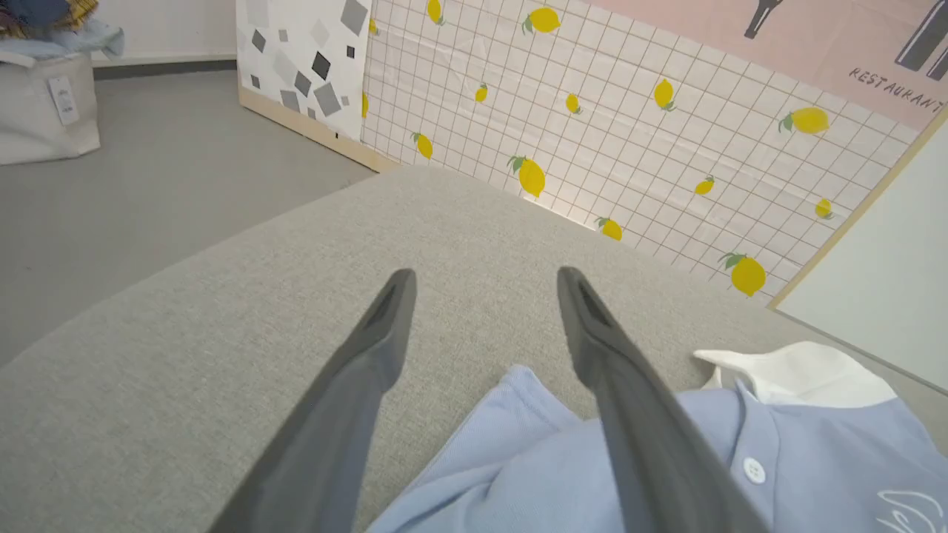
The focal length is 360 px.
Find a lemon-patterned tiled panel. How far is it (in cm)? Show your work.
Location: (629, 112)
Opposite edges: (373, 35), (848, 216)
Size in the image = sqrt((848 - 373)^2 + (216 - 35)^2) = 508 px
Actual size ≈ 120.9 cm
Distance from the camera = focal length * actual size / size in the image = 360 * 120.9 / 508 = 85.7 cm
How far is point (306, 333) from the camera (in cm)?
24.0
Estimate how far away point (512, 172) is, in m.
0.995
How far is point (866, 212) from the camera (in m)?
0.751
